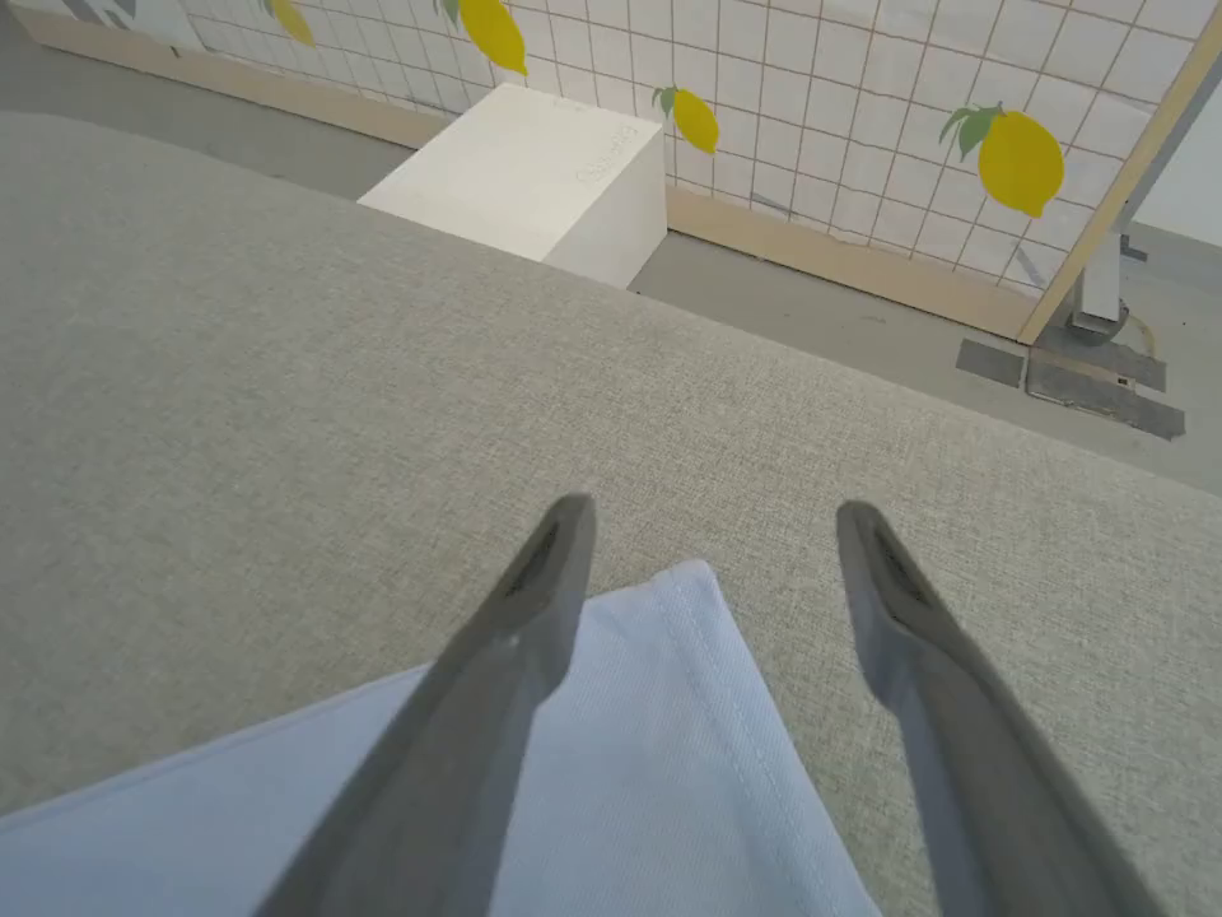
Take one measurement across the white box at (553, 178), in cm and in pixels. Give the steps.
Actual size ≈ 28.3 cm
Endpoints: (432, 139), (666, 215)
Size in pixels = √((666 − 432)² + (215 − 139)²) = 246 px
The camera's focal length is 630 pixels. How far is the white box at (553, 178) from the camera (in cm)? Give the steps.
Distance = focal length × actual size / size in pixels = 630 × 28.3 / 246 = 72.5 cm
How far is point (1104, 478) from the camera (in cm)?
21.7
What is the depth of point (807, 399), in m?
0.23
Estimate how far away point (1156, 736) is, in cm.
16.2
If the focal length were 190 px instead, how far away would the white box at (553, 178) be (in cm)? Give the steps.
Distance = focal length × actual size / size in pixels = 190 × 28.3 / 246 = 21.9 cm
